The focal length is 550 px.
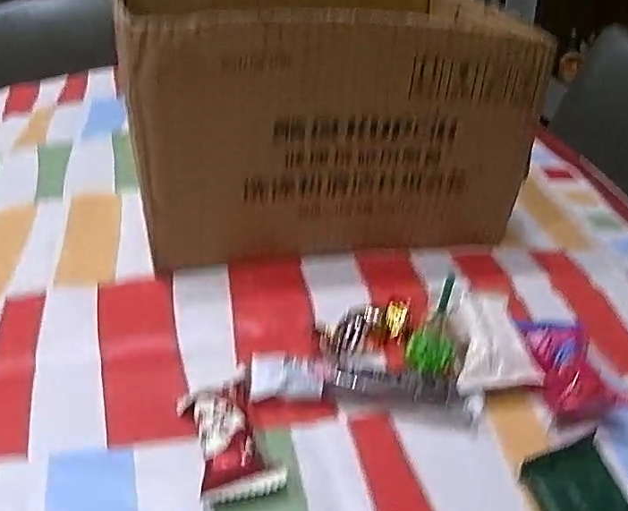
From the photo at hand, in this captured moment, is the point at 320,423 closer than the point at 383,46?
Yes

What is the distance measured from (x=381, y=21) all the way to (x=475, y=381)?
0.173 m

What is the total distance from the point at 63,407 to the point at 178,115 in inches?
5.84

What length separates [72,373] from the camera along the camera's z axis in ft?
0.804

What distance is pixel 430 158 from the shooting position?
12.08 inches

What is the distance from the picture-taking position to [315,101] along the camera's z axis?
0.875 feet

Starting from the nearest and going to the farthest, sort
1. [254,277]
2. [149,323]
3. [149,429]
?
1. [149,429]
2. [149,323]
3. [254,277]

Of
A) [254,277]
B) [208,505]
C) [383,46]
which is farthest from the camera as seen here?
[254,277]

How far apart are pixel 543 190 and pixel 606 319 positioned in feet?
0.532

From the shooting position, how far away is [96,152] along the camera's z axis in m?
0.444

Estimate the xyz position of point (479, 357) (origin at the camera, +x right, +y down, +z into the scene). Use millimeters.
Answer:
(80, 44, 252)

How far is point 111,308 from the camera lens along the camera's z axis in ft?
0.934

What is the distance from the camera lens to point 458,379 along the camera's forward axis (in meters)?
0.249

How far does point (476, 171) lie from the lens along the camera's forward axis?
0.321 metres

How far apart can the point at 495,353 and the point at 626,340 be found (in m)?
0.129

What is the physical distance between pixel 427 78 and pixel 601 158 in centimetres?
67.4

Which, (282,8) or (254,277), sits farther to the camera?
(282,8)

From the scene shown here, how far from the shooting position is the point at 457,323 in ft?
0.889

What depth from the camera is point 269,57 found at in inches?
9.68

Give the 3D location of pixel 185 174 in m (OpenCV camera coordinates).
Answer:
(-0.063, -0.042, 0.272)

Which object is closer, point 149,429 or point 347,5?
point 149,429

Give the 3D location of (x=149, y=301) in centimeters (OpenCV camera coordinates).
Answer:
(-8.9, 2.4, 29.1)

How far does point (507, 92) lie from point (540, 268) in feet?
0.415
